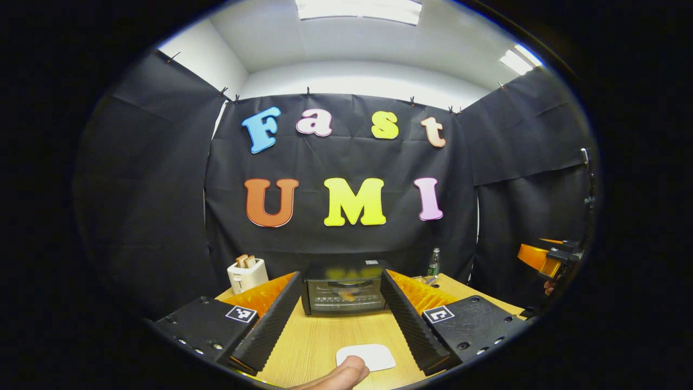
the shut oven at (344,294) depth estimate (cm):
46.8
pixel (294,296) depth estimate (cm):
11.5
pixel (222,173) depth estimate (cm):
79.1
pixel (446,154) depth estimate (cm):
96.9
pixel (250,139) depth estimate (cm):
91.8
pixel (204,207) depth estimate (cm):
73.7
